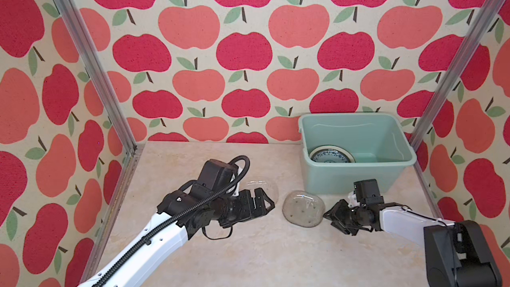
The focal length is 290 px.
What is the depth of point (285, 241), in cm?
96.5
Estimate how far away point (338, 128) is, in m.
1.11
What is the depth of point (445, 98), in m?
1.05
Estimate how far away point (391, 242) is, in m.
0.96
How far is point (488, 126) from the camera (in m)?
0.85
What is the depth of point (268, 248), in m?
0.95
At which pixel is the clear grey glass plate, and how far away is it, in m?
(301, 208), 1.047 m
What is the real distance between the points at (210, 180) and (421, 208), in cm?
84.6
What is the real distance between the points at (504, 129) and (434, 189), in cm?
36.9
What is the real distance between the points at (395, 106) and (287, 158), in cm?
46.0
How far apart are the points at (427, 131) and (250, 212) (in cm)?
90.3
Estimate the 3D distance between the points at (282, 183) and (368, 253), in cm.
38.3
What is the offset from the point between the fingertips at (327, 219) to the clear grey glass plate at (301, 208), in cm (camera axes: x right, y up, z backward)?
-7.5, 2.9, -6.9
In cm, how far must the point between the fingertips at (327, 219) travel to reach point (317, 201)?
9.1
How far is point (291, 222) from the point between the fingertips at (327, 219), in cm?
12.1
